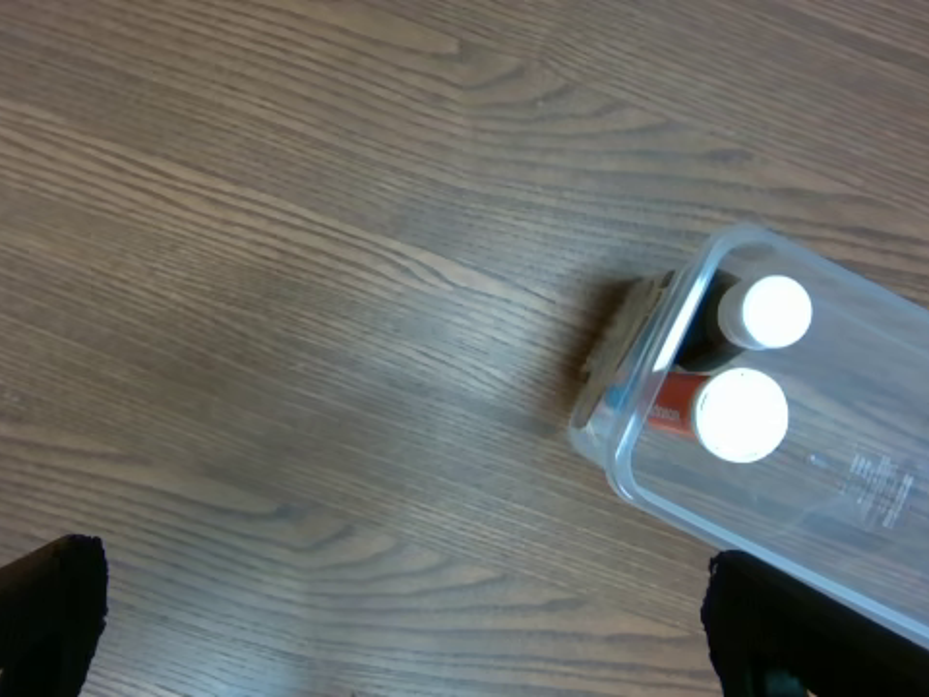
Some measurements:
(1) Does the white cap located at column 742, row 403 surpass 2 inches in width? Format: JSON
Solution: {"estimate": false}
(2) Which is the more faraway one, the white cap located at column 742, row 403 or the container located at column 875, row 510? Format: JSON
Solution: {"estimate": "container"}
